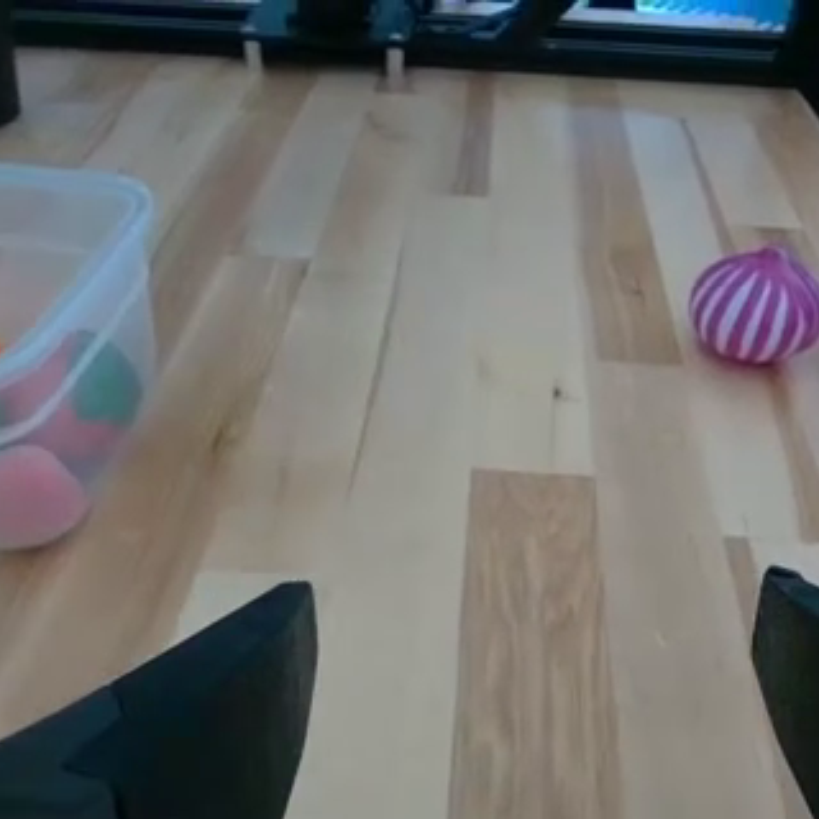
Query: Distance and direction, both horizontal and vertical, from the gripper's aim to the ball @ [756, 295]? Give it in centimeters. Answer in JSON. Use signs: + is right and down.
Result: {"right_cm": 11.5, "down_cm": -0.6}
Query: Along the direction of approach, how far does the ball @ [756, 295] lie ahead of the tips? Give it in centimeters. Answer in JSON.
Result: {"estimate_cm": 25.2}
